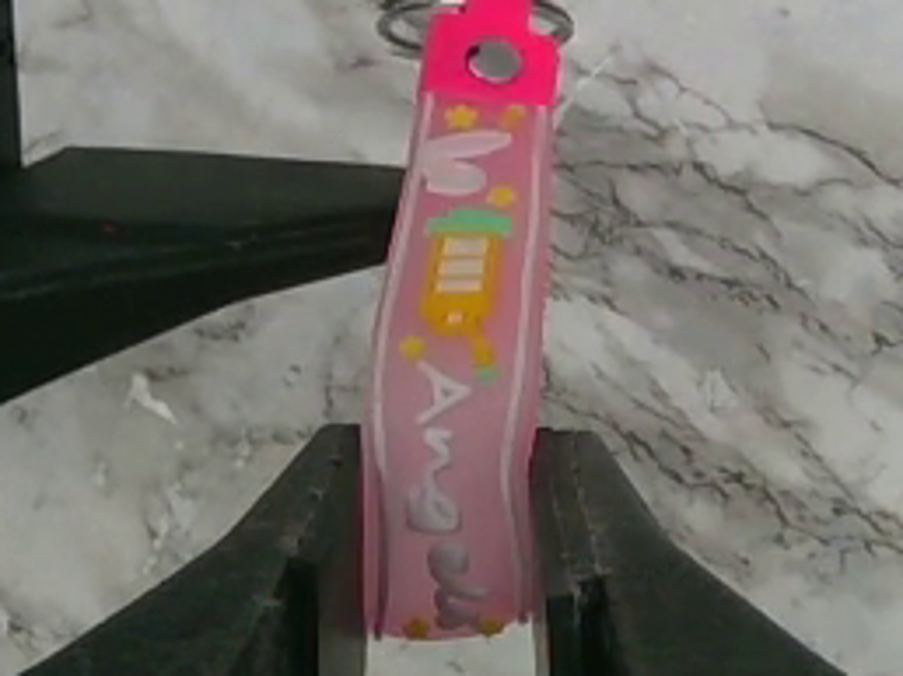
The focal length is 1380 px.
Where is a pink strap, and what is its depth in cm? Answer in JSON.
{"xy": [467, 264], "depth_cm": 15.2}
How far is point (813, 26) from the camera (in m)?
0.36
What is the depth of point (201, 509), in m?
0.38
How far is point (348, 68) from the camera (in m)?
0.38
